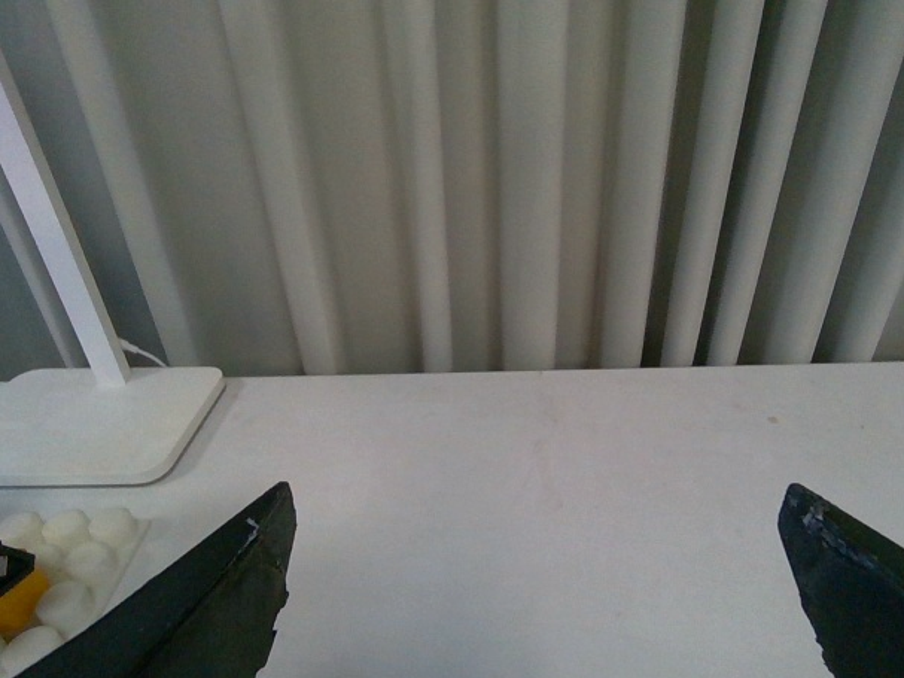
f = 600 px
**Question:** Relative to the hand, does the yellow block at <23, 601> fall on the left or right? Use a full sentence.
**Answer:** To grasp the yellow block at <23, 601>, the jaws have to slide left.

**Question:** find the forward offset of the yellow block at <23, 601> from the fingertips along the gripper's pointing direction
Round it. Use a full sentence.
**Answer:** The remaining forward travel before the fingers are even with the yellow block at <23, 601> is 15 centimeters.

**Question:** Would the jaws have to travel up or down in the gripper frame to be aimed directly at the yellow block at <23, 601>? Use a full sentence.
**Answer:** In the gripper's frame, the vertical direction toward the yellow block at <23, 601> is down.

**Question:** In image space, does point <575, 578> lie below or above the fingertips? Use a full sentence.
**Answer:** Point <575, 578> appears below the fingertips in the photo.

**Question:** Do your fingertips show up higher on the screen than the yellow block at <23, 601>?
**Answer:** Yes.

